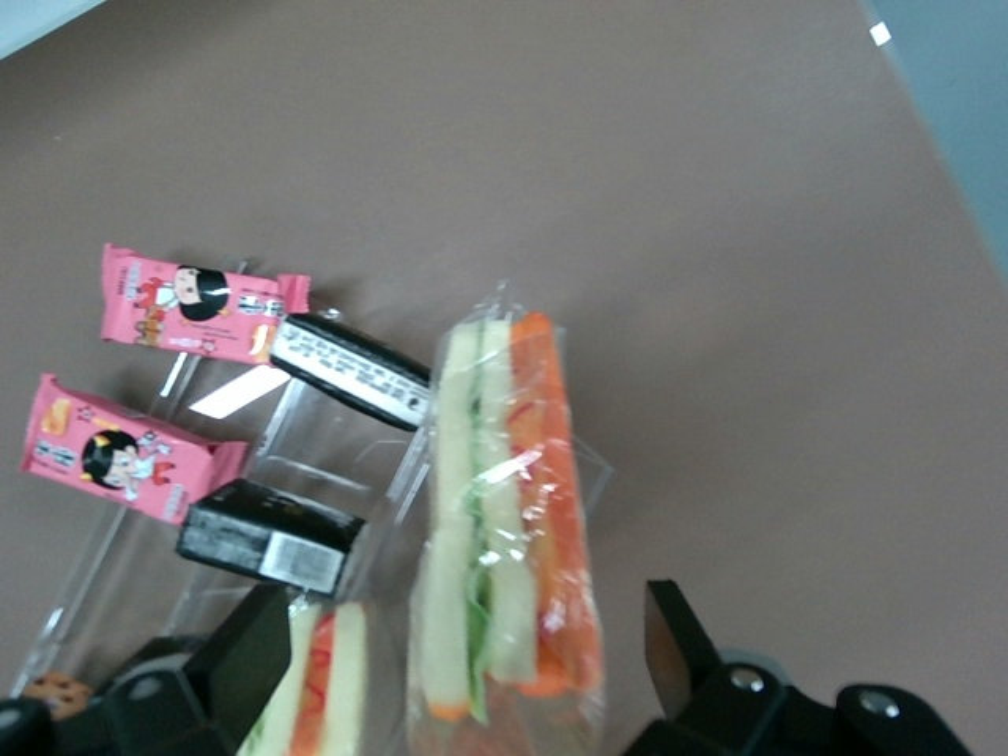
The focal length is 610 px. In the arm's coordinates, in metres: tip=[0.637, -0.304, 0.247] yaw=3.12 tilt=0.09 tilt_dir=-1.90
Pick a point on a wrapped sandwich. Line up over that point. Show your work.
Wrapped sandwich: pixel (512, 534)
Spot straight below the gripper: (478, 534)
Error right in the image ≈ 0.011 m
Error up in the image ≈ 0.000 m
Image right, in the arm's axes = (cos(yaw), sin(yaw)) = (cos(3.12), sin(3.12)) = (-1.000, 0.022)
Image up, in the arm's axes = (-sin(yaw), cos(yaw)) = (-0.022, -1.000)
Move = error right · image right + error up · image up = 0.011 · (-1.000, 0.022) + 0.000 · (-0.022, -1.000) = (-0.011, 0.000) m
New position = tip + move = (0.637, -0.304) + (-0.011, 0.000) = (0.626, -0.304) m
Length of the move = √((-0.011)² + 0.000²) = 0.011 m
Lined up to begin with (within 0.02 m)? 0.011 < 0.02, so yes
